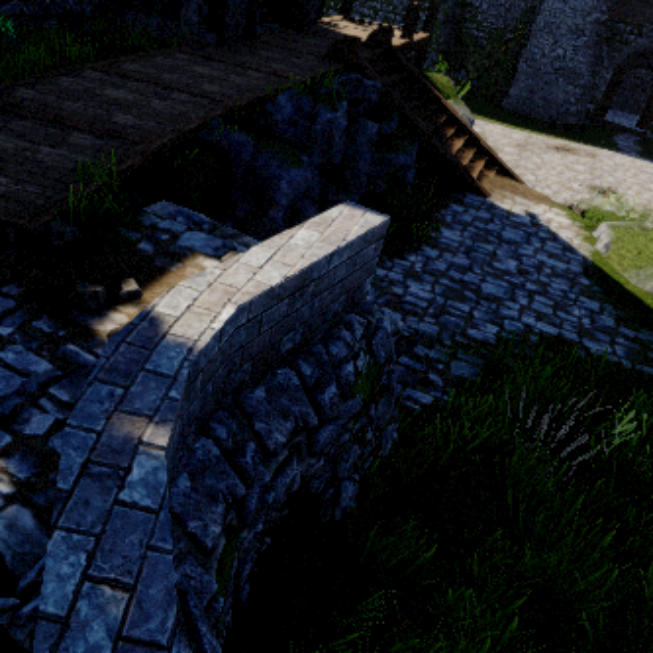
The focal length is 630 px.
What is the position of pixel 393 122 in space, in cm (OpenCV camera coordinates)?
(127, -418, 1360)

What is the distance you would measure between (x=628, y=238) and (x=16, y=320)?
12.6 m

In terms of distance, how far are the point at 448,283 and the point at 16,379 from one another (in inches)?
328

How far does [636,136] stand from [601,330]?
2902 cm

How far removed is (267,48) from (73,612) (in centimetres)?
1510

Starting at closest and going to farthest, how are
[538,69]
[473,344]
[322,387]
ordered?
1. [322,387]
2. [473,344]
3. [538,69]

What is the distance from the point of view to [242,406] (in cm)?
433

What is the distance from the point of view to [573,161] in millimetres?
28091

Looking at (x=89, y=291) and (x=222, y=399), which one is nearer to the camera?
(x=222, y=399)

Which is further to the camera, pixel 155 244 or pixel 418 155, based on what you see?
pixel 418 155

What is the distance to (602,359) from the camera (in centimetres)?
928

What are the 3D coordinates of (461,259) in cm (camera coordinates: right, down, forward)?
(235, -117, 1196)

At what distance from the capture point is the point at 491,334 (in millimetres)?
9825

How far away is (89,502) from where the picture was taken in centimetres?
235

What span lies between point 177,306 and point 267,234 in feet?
18.5

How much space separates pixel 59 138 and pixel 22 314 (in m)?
3.91

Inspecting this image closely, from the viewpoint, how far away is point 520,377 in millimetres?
8554

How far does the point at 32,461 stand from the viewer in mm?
3222

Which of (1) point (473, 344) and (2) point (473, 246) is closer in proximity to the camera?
(1) point (473, 344)

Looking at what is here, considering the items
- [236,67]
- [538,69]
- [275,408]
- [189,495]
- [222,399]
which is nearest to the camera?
[189,495]

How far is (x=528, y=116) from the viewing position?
118 ft

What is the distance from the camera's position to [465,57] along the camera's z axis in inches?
1563

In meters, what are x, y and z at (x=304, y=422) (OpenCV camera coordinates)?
(-0.19, 0.75, 4.80)
